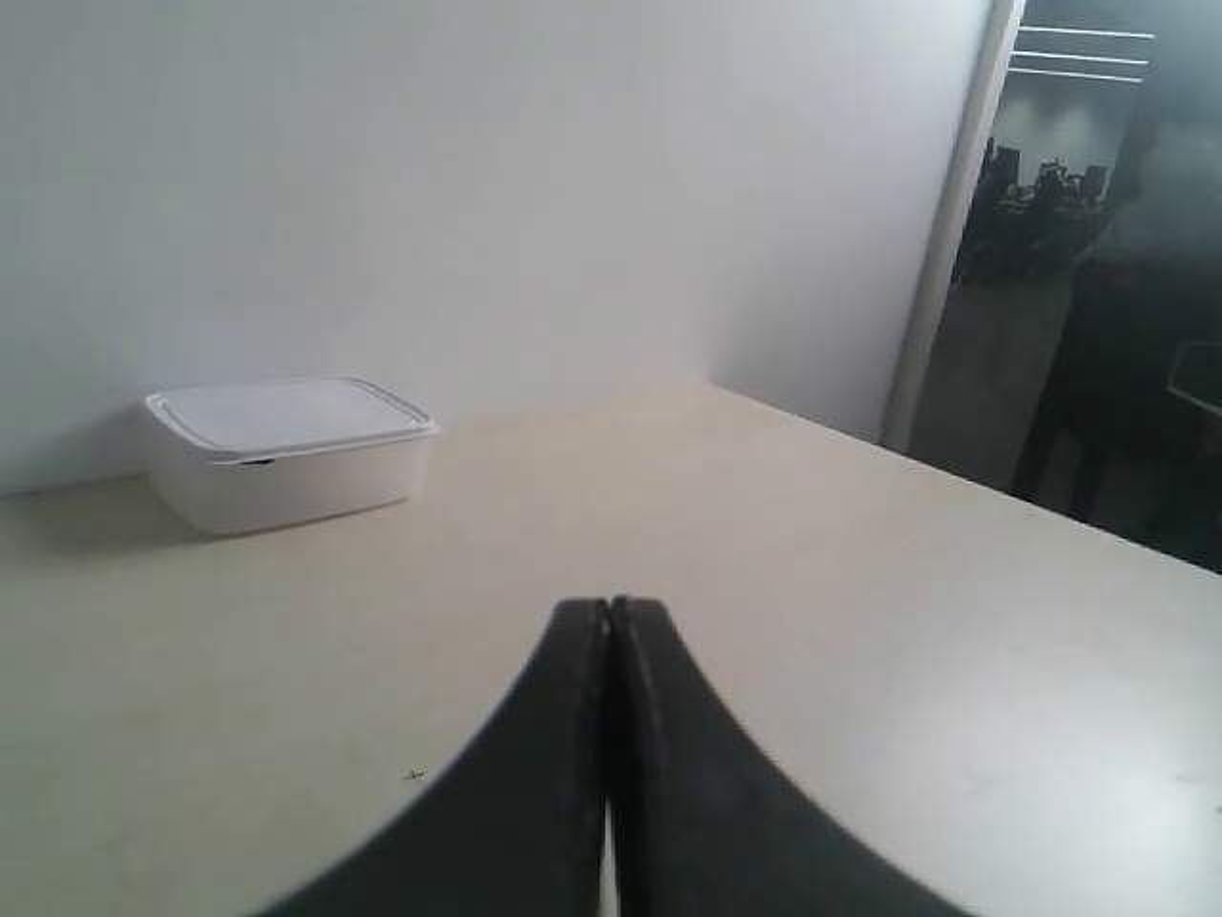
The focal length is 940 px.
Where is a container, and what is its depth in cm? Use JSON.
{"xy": [285, 447], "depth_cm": 62.7}
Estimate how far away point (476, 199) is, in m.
0.820
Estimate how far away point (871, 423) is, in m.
1.579
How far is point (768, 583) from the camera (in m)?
0.678
